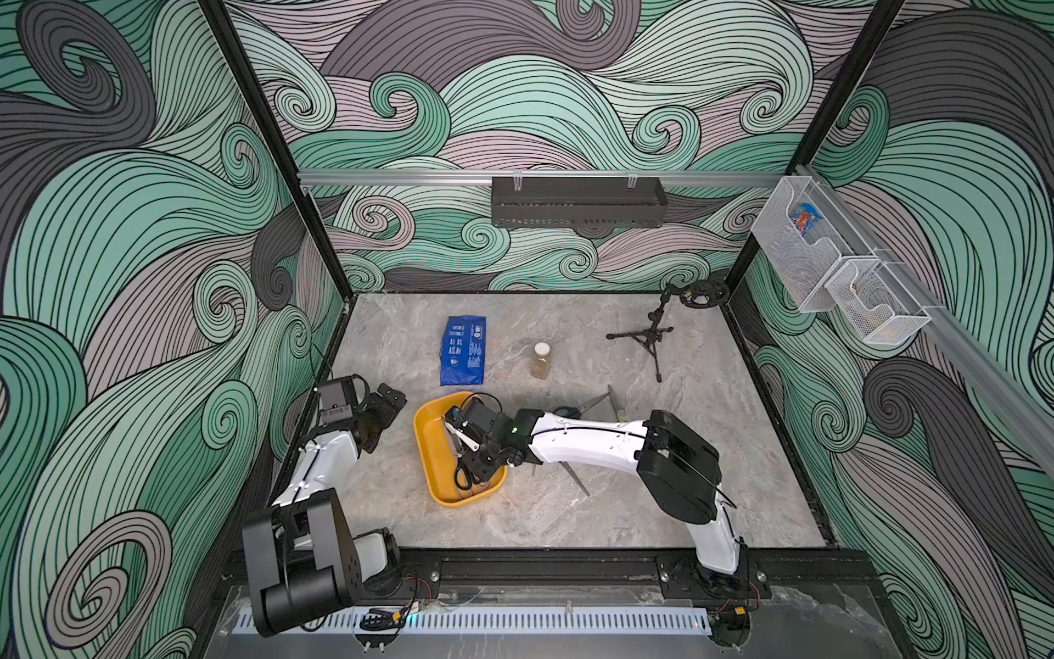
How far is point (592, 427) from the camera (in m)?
0.56
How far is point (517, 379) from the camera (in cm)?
104.0
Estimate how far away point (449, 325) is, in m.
1.12
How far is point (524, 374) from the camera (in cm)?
105.3
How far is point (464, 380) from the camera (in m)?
1.02
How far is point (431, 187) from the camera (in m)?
1.02
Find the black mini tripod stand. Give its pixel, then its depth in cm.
(696, 294), 88.2 cm
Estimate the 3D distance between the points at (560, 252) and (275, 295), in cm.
74.4
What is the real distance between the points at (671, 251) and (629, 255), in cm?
12.3
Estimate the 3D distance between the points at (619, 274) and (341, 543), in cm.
102.6
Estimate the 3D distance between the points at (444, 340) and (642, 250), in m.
0.63
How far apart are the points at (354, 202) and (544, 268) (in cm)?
55.8
